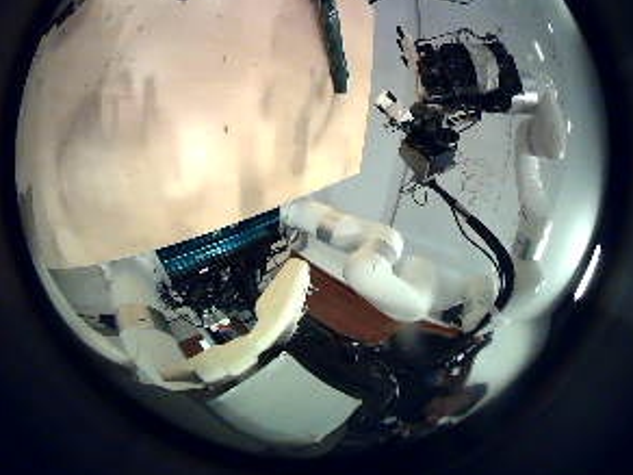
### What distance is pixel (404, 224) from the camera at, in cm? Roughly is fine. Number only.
115

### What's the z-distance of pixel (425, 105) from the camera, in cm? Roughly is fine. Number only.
15

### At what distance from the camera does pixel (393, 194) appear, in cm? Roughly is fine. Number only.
109

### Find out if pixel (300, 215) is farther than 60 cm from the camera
No.

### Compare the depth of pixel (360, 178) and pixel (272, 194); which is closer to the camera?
pixel (272, 194)

